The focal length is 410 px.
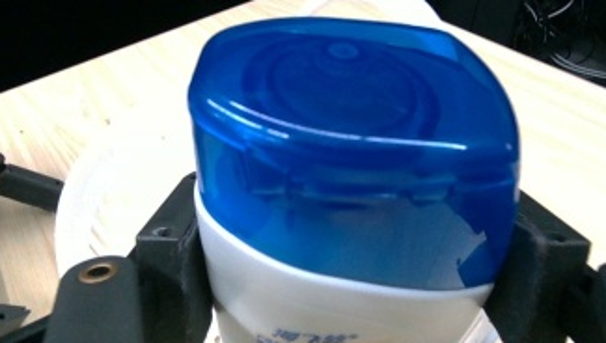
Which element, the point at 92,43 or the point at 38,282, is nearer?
the point at 38,282

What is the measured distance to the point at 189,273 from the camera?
0.072m

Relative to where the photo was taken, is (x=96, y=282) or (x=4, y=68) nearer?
(x=96, y=282)

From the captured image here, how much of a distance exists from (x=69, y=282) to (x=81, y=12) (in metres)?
0.855

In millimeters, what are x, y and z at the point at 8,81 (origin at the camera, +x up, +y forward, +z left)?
(169, 747, 551)

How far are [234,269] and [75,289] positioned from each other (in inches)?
0.95

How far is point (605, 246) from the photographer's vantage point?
0.234 m

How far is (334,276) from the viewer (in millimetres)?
63

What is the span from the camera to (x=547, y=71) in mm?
354

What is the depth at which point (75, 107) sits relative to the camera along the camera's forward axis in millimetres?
353

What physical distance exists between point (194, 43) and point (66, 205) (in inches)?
12.34

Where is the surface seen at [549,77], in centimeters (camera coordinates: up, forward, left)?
(8.2, 34.8, -21.3)

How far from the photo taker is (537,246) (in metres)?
0.069

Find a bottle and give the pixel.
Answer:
[345,220]

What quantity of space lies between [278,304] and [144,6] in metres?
0.893

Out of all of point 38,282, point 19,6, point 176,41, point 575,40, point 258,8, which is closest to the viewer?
point 38,282

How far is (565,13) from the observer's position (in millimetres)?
1344

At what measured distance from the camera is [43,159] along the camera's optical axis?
30.9 centimetres
